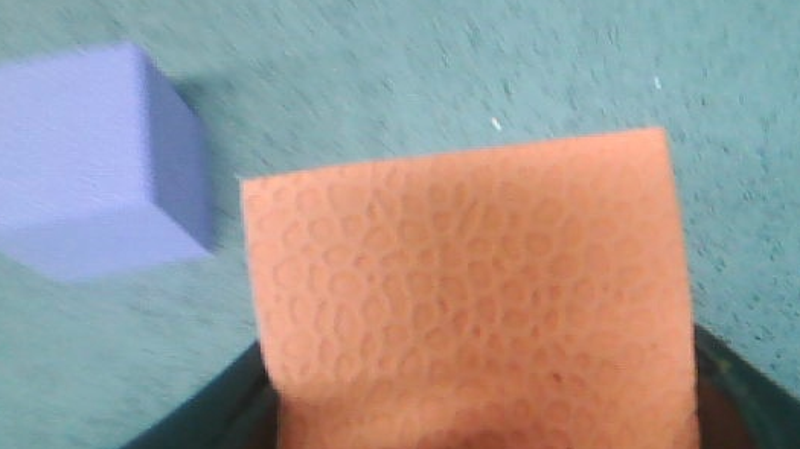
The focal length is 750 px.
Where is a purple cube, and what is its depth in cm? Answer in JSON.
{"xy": [99, 146], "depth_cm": 25.1}
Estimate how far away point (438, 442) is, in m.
0.095
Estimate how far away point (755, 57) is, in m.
0.329
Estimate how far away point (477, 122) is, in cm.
32.2
